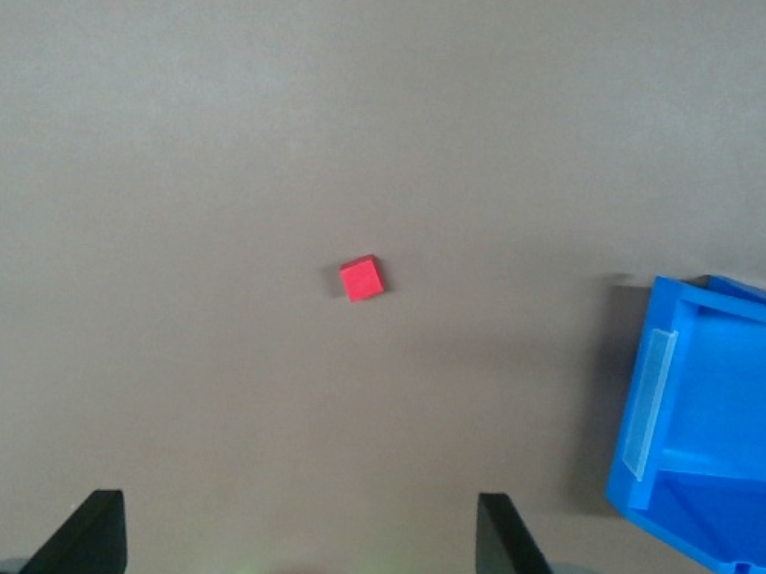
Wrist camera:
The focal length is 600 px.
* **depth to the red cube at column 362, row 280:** 23.5 inches.
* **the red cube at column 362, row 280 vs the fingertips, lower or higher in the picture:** Higher.
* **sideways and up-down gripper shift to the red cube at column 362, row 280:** 1.3 inches to the right / 2.0 inches up.
